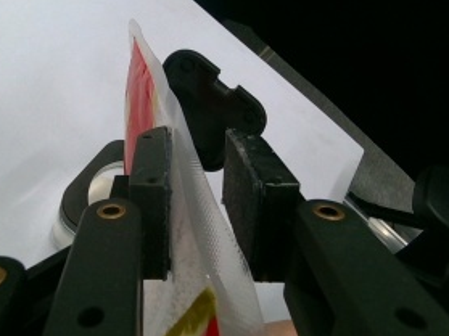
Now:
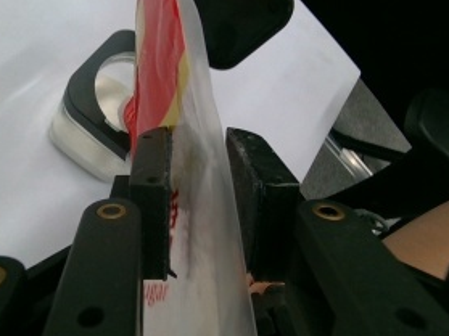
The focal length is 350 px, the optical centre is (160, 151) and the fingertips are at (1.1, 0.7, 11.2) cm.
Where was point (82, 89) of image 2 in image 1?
[76, 201]
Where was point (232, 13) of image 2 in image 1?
[214, 124]
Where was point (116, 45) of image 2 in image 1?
[109, 156]
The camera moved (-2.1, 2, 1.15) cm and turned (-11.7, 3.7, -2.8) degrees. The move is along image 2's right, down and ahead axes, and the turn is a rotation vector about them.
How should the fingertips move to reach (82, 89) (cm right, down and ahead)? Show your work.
Match in image 1: (76, 201)
Lens distortion: small
Corrected for the turn = (76, 201) rotated by (11.7, -3.7, 2.8) degrees = (52, 125)
Shift in y = 125 − 89 = 36 px
Pixels from centre = 125 − 151 = -26 px
Depth = (focal length × move down − pixels from centre × move ahead) ÷ shift = (350 × 2 − (-26) × 1.15) ÷ 36 = (700 − (-29.9)) ÷ 36 = 729.9 ÷ 36 = 20.3 cm
Right of the camera = (x − centre x) × depth ÷ focal length = (82 − 160) × 20.3 ÷ 350 = -4.5 cm
Down from the camera = (y − centre y) × depth ÷ focal length = (89 − 151) × 20.3 ÷ 350 = -3.6 cm
From the fingertips = (right, down, depth) − fingertips = (-4.5, -3.6, 20.3) − (1.1, 0.7, 11.2) = (-5.6, -4.3, 9.1) cm
If I closed now, would that point be between the fingertips? no
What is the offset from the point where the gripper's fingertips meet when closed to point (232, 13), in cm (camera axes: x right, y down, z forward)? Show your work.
Match in image 1: (214, 124)
Lens distortion: small
Corrected for the turn = (214, 124) rotated by (11.7, -3.7, 2.8) degrees = (196, 53)
Shift in y = 53 − 13 = 40 px
Pixels from centre = 53 − 151 = -98 px
Depth = (focal length × move down − pixels from centre × move ahead) ÷ shift = (350 × 2 − (-98) × 1.15) ÷ 40 = (700 − (-112.7)) ÷ 40 = 812.7 ÷ 40 = 20.3 cm
Right of the camera = (x − centre x) × depth ÷ focal length = (232 − 160) × 20.3 ÷ 350 = 4.2 cm
Down from the camera = (y − centre y) × depth ÷ focal length = (13 − 151) × 20.3 ÷ 350 = -8.0 cm
From the fingertips = (right, down, depth) − fingertips = (4.2, -8.0, 20.3) − (1.1, 0.7, 11.2) = (3.1, -8.7, 9.1) cm
If I closed now, would that point be between the fingertips? no
